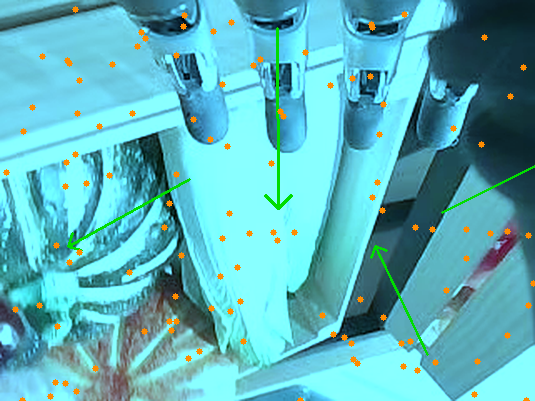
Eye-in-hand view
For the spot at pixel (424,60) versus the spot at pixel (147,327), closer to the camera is the spot at pixel (424,60).
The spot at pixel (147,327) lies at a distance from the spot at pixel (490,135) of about 42.2 cm.
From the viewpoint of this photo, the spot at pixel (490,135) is 6.1 cm away.
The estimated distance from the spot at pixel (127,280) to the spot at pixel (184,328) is 11.4 cm.
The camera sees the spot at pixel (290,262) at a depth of 46.6 cm.
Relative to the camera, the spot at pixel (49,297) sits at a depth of 32.3 cm.
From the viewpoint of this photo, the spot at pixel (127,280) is 36.3 cm away.
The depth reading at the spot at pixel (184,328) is 45.8 cm.
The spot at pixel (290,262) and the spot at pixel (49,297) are 20.8 cm apart.
